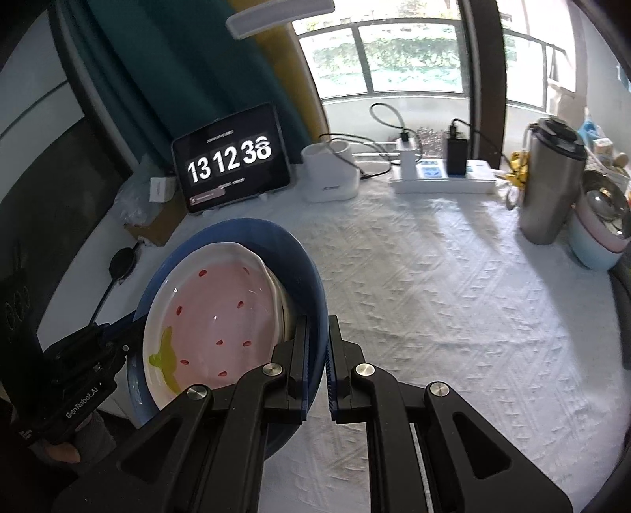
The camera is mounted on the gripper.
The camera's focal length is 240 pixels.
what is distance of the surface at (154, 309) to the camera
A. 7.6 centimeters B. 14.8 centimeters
B. 14.8 centimeters
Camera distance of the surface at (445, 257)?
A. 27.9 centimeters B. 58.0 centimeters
A. 27.9 centimeters
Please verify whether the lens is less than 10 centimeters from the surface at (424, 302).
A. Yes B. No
B. No
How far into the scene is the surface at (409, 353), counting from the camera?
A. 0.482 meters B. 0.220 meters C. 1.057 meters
B. 0.220 meters
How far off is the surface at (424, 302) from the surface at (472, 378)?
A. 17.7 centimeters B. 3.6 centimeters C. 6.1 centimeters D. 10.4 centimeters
D. 10.4 centimeters
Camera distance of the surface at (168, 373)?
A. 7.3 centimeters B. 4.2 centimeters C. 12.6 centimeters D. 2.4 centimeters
C. 12.6 centimeters
